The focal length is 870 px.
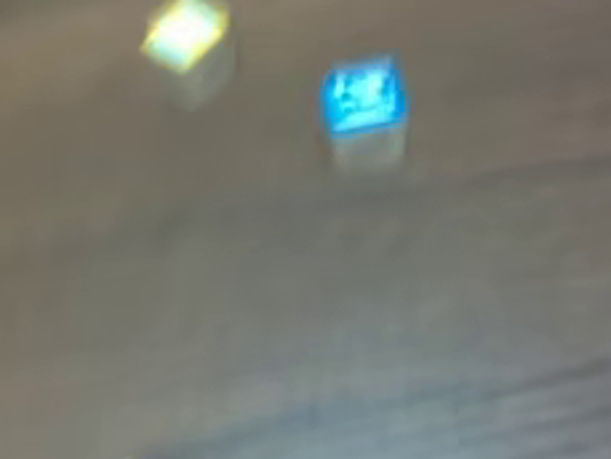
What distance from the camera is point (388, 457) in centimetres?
32.3

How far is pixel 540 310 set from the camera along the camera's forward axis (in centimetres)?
35.1

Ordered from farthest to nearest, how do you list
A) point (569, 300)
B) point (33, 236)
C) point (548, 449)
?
point (33, 236) → point (569, 300) → point (548, 449)

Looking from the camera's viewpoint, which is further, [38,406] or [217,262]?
[217,262]

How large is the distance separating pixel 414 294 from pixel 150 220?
0.117m

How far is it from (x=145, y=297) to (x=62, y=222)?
5.8 centimetres

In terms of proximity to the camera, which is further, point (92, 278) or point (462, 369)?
point (92, 278)

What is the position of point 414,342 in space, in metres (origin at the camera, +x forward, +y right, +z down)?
(0.347, 0.040, 0.044)

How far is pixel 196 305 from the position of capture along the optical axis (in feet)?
1.180

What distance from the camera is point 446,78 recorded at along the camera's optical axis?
411 millimetres

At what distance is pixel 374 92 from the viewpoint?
0.371 meters

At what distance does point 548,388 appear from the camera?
0.335 meters

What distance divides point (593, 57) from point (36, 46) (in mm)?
262

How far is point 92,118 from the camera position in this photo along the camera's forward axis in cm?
41.4

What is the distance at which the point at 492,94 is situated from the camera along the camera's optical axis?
405 mm

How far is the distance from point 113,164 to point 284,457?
0.525 feet

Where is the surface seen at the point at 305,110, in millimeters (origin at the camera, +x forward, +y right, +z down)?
(408, -2, -53)

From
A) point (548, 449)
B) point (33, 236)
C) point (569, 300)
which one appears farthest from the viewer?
point (33, 236)

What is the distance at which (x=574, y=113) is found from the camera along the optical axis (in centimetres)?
39.6

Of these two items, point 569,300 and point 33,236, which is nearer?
point 569,300

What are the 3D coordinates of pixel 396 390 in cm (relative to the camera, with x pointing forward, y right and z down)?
(33.7, 3.2, 6.1)

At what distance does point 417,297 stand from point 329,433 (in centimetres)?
6.6

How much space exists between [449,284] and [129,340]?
0.129 m
